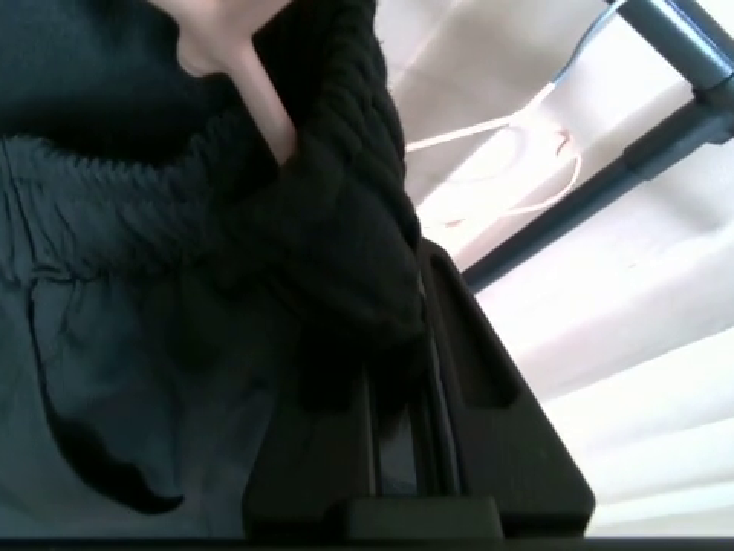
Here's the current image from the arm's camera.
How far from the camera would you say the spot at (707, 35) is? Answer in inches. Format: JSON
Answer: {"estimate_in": 8.7}
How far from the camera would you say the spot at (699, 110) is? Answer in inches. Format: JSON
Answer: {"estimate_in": 9.7}
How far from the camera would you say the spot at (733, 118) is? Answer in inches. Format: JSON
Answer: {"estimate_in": 9.4}
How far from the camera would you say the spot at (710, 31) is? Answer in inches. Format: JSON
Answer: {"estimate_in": 8.7}
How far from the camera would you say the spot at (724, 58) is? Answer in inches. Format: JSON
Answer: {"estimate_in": 8.9}
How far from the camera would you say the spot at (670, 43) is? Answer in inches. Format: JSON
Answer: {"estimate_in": 9.0}
